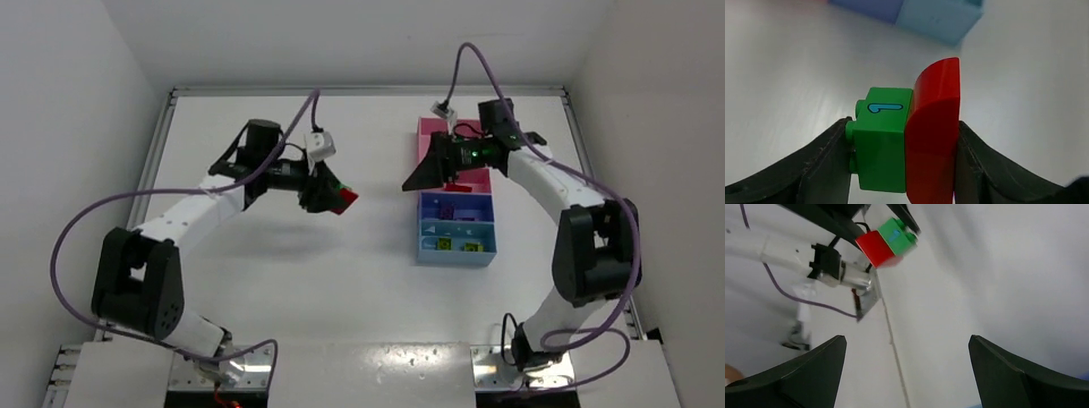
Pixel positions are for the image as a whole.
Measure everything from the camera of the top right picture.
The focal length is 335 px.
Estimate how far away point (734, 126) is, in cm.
29.3
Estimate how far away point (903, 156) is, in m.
0.127
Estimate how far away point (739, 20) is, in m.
0.326
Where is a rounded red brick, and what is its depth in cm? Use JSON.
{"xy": [933, 138], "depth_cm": 12.2}
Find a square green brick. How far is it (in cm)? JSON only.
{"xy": [879, 148], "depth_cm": 12.7}
